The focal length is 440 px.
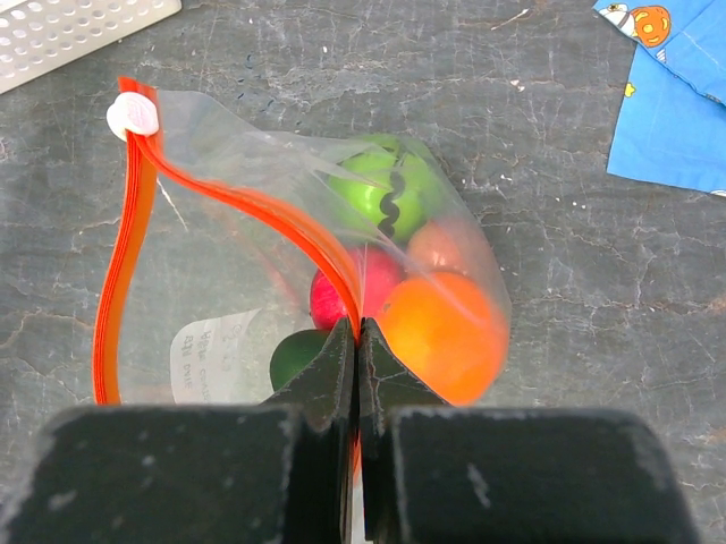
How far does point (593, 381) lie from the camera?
1.138 ft

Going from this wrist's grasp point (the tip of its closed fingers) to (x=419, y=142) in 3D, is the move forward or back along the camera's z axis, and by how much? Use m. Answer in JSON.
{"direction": "forward", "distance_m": 0.217}

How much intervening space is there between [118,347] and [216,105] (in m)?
0.229

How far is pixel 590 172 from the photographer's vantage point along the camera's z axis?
13.85 inches

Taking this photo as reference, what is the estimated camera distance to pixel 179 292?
384 mm

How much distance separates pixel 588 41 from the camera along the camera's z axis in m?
0.355

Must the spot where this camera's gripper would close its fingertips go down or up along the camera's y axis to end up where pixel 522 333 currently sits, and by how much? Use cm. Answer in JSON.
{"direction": "down", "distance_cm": 3.2}

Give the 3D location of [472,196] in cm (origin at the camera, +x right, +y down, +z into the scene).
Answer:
(8.9, -6.3, 36.1)

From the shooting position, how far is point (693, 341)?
1.116 feet

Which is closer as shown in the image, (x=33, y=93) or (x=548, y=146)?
(x=548, y=146)

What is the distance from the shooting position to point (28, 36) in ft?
1.166

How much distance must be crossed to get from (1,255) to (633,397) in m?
0.559

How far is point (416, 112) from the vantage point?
1.206 ft

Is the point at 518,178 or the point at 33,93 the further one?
the point at 33,93

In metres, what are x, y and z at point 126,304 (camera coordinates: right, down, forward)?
(-0.208, 0.027, 0.388)

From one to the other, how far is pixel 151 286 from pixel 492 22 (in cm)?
36.7

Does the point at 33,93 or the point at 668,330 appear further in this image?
the point at 33,93

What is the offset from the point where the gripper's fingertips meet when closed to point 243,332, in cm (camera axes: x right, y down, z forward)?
(-10.0, 3.4, 22.9)

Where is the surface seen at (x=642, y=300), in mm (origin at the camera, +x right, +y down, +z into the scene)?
(220, 22, 345)

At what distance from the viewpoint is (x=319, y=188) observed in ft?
1.243

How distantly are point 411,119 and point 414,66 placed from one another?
4.6cm

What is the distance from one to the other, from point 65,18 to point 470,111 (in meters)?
0.335

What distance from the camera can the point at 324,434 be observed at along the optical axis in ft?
0.144

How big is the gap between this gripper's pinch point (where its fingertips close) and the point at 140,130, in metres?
0.102
